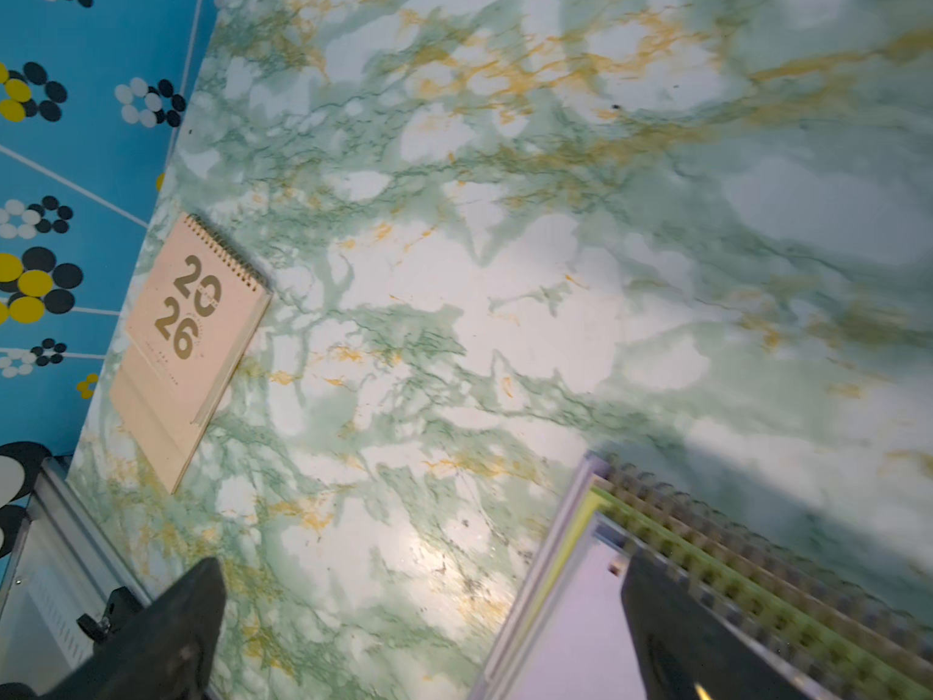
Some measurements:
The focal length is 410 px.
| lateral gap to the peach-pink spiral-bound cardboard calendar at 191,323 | left 21 cm |
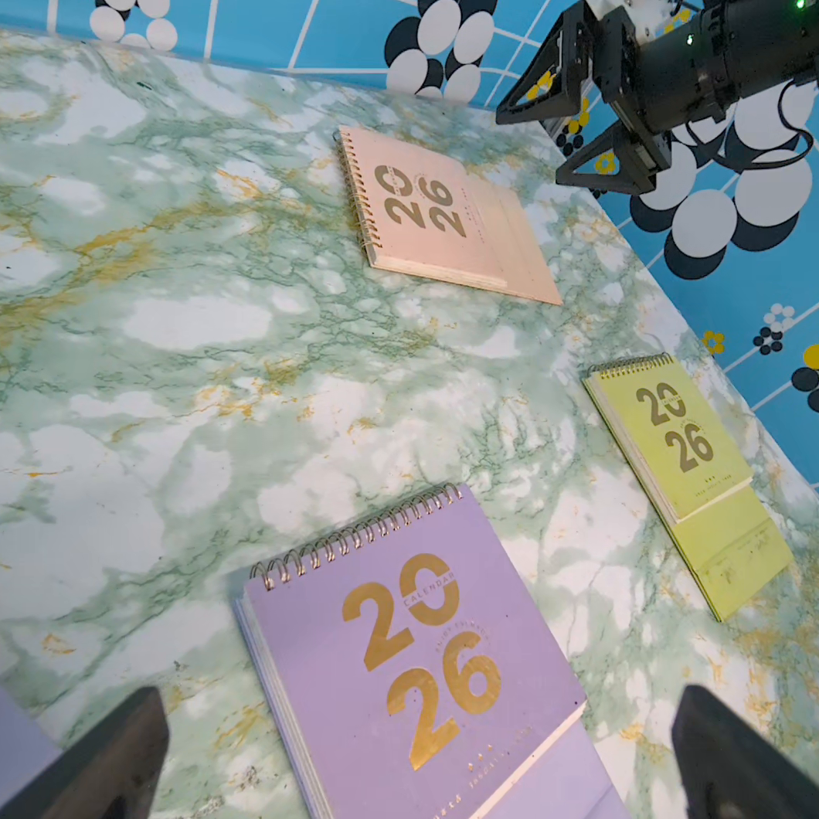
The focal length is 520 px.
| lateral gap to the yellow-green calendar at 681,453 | right 25 cm |
